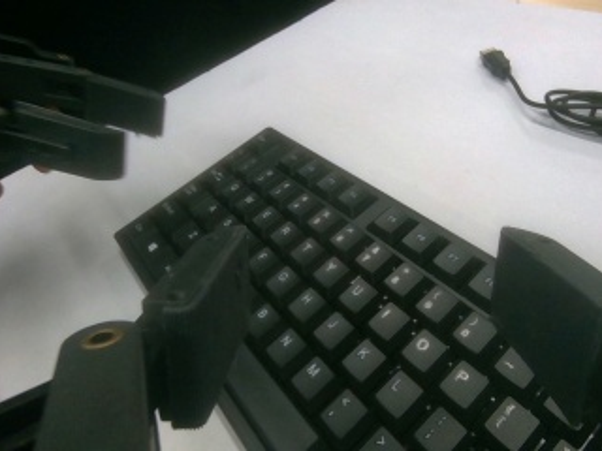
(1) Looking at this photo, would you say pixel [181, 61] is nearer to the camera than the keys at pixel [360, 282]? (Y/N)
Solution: N
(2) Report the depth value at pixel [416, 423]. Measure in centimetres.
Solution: It's about 13.9 centimetres away.
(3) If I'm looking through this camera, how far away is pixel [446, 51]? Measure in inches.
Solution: Roughly 13.5 inches.
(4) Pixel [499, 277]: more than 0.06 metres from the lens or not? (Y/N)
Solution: Y
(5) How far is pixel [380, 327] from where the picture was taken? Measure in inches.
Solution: About 6.5 inches.
